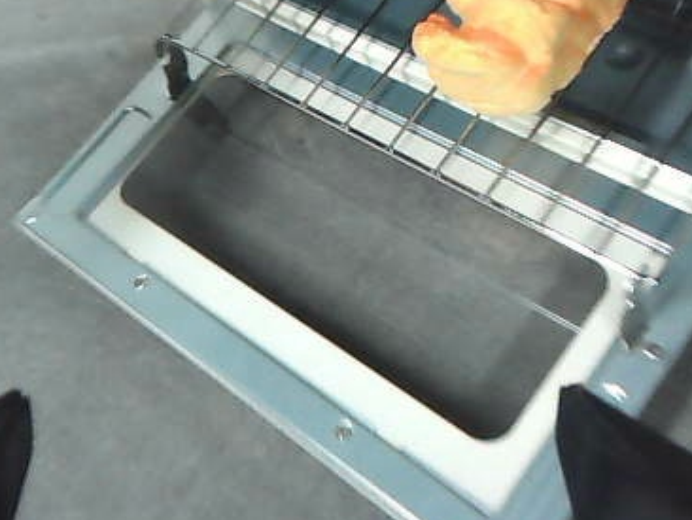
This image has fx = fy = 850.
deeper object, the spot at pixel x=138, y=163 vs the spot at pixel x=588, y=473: The spot at pixel x=138, y=163.
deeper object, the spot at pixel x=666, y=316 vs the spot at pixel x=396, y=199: The spot at pixel x=396, y=199.
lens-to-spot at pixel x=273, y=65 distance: 0.436 meters.
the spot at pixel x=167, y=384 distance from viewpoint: 0.409 meters.
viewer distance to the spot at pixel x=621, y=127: 0.392 meters.
